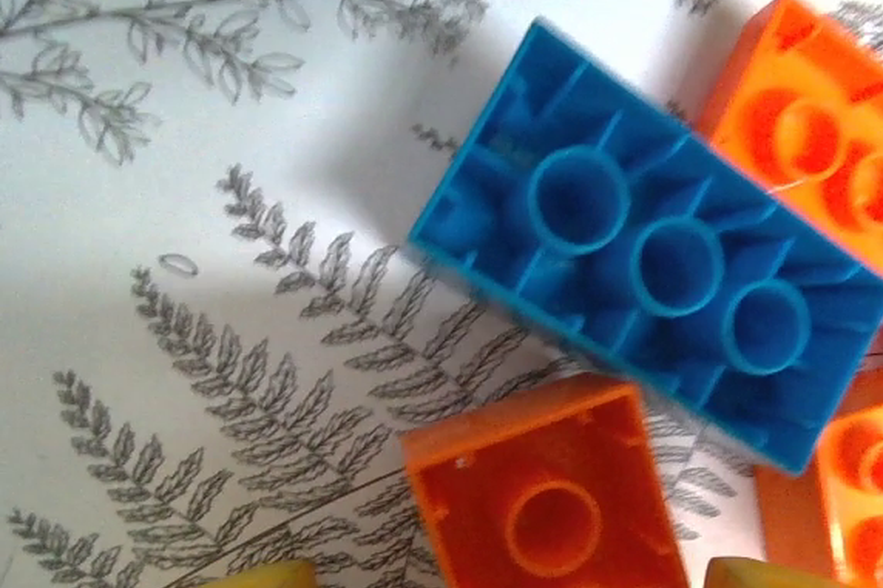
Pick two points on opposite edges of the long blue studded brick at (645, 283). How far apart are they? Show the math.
Actual span ~ 3.2 cm
Endpoints: (600, 360), (719, 160)
Span in pixels = sqrt((719 - 600)**2 + (360 - 160)**2) = 233 px
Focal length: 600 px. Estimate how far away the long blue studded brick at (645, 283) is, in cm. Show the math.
Depth = focal length * actual span / span in pixels = 600 * 3.2 / 233 = 8.2 cm
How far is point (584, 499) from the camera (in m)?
0.079
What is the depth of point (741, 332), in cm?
8.8
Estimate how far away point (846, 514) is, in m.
0.093
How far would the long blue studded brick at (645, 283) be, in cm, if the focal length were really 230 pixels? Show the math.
Depth = focal length * actual span / span in pixels = 230 * 3.2 / 233 = 3.2 cm
